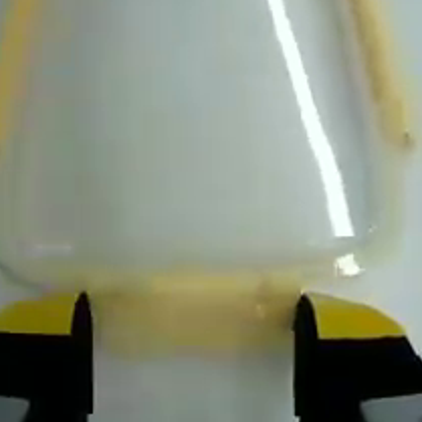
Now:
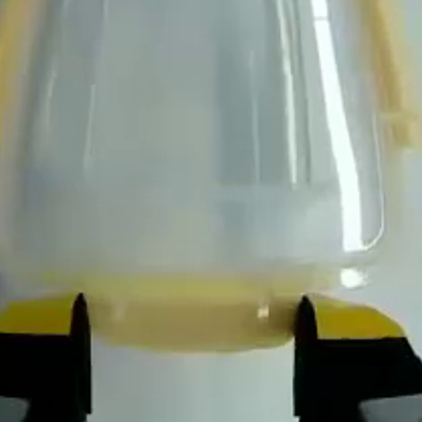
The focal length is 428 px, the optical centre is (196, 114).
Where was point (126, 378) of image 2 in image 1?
out of view
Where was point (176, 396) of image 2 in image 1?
out of view
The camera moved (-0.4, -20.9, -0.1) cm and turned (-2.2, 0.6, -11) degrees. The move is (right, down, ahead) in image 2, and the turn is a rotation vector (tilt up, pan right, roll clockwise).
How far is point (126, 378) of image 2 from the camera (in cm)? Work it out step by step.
Same point in image 1: out of view, so can't triangulate
Depth ≈ 17.7 cm
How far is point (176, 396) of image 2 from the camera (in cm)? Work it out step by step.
Same point in image 1: out of view, so can't triangulate
Depth ≈ 17.5 cm
